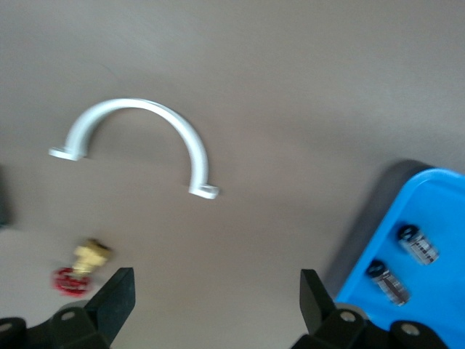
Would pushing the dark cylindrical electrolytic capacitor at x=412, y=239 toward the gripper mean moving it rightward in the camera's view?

no

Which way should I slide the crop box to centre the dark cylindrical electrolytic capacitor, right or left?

right

